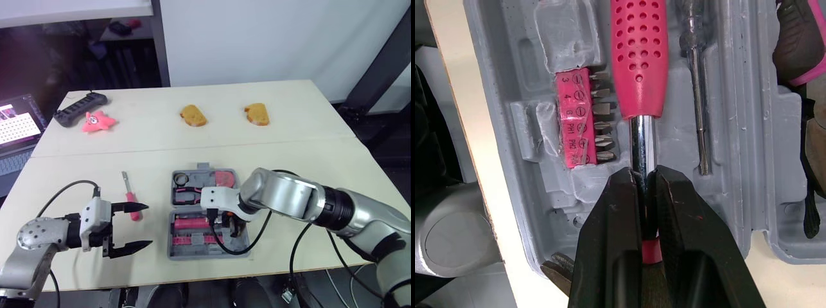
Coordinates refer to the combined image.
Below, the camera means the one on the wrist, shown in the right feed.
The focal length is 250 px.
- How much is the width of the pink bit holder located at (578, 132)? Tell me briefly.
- Somewhere near 1.7cm.
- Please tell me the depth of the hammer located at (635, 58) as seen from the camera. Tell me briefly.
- Close to 9.2cm.
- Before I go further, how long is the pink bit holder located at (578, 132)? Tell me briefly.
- Estimated 4.6cm.
